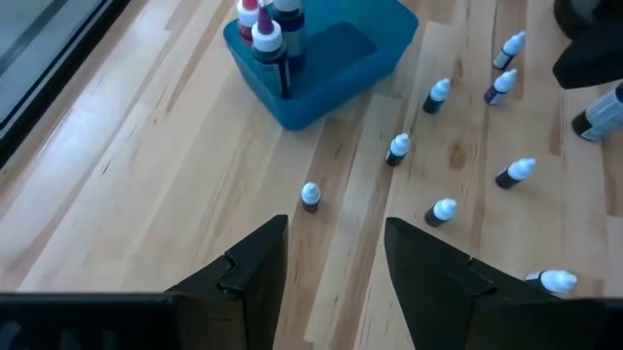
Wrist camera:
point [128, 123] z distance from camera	35.9 cm
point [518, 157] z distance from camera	34.8 cm
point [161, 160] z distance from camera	34.1 cm
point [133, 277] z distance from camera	29.2 cm
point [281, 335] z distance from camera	27.5 cm
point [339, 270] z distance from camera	29.7 cm
